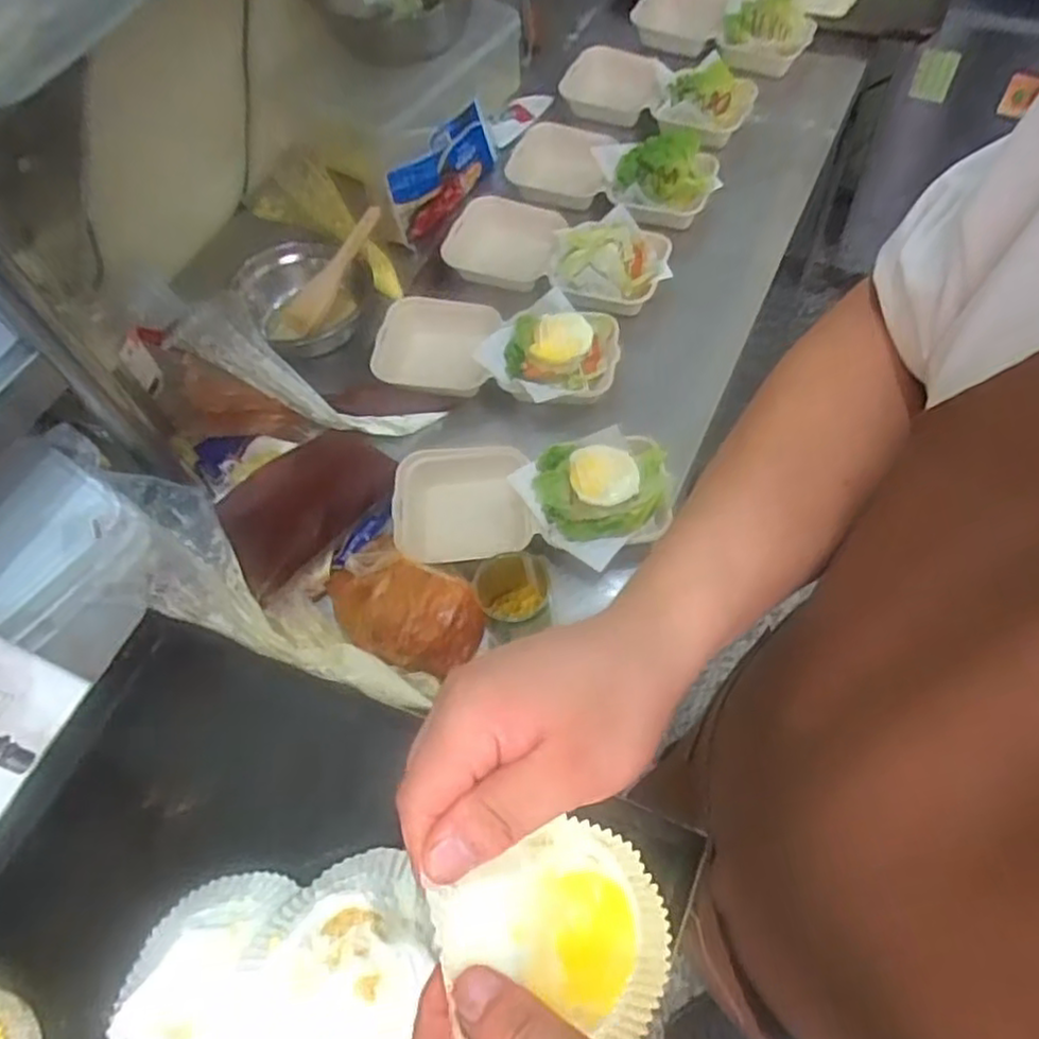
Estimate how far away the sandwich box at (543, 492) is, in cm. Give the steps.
Opposite edges: (392, 526), (672, 492)
True span ≈ 31.6 cm
Span in the image = √((672 − 392)² + (526 − 492)²) = 282 px
Focal length ≈ 740 px
Distance from the camera = focal length × true span / span in the image = 740 × 31.6 / 282 = 82.9 cm
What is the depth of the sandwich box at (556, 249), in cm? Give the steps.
Opposite edges: (452, 225), (672, 272)
True span ≈ 30.9 cm
Span in the image = √((672 − 452)² + (272 − 225)²) = 225 px
Distance from the camera = focal length × true span / span in the image = 740 × 30.9 / 225 = 101.6 cm
